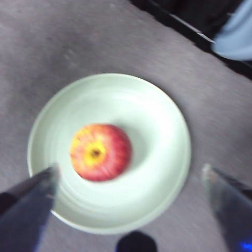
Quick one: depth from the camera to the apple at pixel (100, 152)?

About 0.248 m from the camera.

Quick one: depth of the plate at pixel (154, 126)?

About 0.311 m from the camera.

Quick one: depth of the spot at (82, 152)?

About 0.250 m from the camera.

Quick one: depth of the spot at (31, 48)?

About 0.356 m from the camera.

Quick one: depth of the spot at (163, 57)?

About 0.336 m from the camera.

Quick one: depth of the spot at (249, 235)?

About 0.092 m from the camera.

